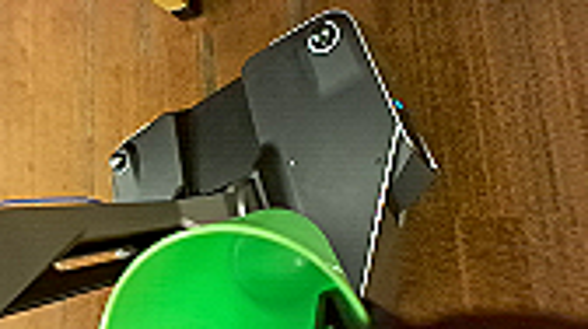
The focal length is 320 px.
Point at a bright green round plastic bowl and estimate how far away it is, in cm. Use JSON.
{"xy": [236, 281], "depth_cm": 17.4}
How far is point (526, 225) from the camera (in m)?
0.606
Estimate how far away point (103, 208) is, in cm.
29.3
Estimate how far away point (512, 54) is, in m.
0.632
